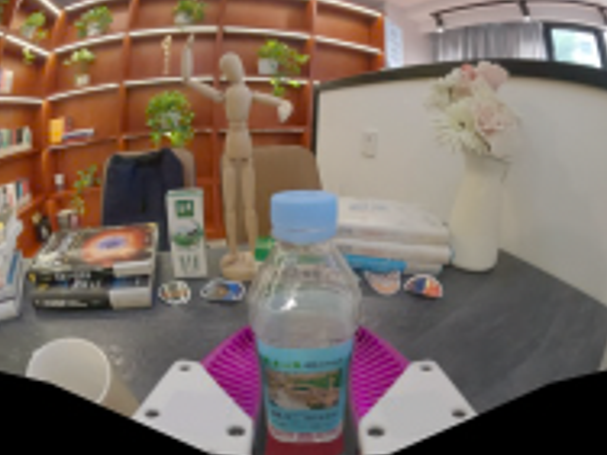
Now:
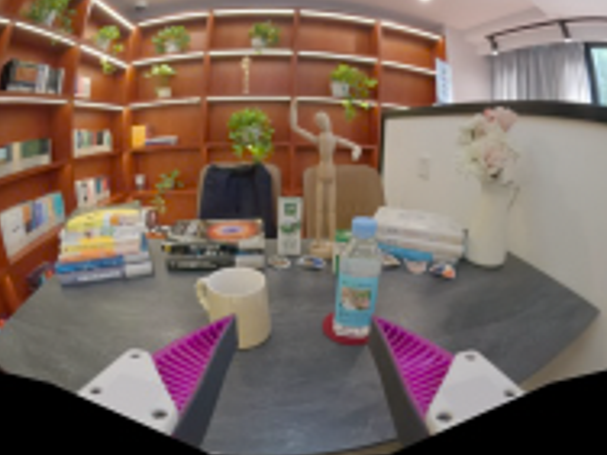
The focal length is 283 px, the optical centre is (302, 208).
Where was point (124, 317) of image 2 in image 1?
out of view
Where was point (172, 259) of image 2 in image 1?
[36, 296]
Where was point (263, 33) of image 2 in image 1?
[188, 10]
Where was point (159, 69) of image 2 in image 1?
[79, 54]
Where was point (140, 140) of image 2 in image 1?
[58, 135]
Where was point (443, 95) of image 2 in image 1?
[393, 59]
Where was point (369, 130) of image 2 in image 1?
[299, 110]
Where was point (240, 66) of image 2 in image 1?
[161, 45]
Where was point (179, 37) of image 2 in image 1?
[101, 18]
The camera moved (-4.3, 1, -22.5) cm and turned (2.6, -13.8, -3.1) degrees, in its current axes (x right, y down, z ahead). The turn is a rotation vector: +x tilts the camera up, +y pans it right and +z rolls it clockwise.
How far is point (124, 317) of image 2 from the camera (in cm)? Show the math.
Match in image 1: out of view, so can't triangulate
Depth by eye ~ 36.3 cm
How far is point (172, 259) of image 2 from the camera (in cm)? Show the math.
Match in image 1: (36, 296)
Lens distortion: too large to triangulate
Depth by eye ~ 54.5 cm
